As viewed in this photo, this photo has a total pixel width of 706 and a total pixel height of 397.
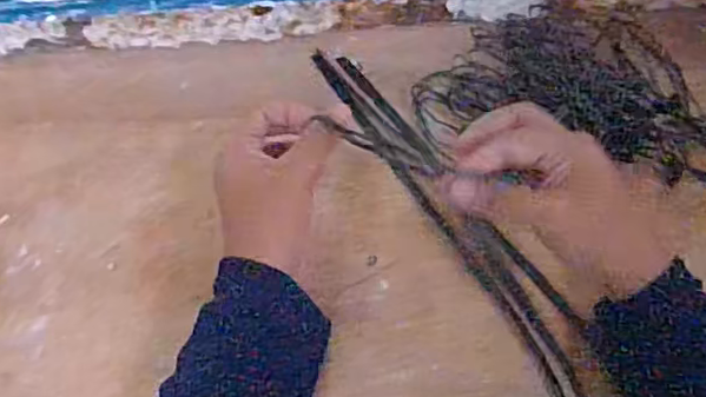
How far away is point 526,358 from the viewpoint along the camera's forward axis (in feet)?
1.394

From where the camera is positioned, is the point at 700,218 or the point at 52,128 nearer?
the point at 700,218

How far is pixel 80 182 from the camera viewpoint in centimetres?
51.8

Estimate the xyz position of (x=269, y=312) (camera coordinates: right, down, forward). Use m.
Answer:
(-0.048, 0.066, 0.412)

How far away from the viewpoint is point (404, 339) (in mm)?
444

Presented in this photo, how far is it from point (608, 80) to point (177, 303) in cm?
33.7

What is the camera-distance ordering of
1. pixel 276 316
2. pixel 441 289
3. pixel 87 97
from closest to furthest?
pixel 276 316
pixel 441 289
pixel 87 97

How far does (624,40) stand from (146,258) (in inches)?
14.91

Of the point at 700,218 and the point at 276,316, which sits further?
the point at 700,218

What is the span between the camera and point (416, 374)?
43.3 cm

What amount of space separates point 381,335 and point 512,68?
22.1 cm

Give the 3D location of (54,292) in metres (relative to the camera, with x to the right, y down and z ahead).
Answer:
(-0.195, 0.062, 0.482)

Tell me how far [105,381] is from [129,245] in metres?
0.091

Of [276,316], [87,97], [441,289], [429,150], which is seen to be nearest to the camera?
[276,316]

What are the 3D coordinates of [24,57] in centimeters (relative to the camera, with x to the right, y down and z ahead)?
(-25.6, -11.0, 58.5)

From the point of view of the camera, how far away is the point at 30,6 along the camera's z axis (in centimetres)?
53.7

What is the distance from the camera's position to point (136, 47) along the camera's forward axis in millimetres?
579

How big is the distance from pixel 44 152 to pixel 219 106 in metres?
0.128

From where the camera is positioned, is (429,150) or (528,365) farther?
(429,150)

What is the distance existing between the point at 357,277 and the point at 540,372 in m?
0.131

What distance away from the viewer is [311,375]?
0.421 m

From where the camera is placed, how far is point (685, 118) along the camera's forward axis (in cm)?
48.0

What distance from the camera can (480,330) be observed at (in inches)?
17.29
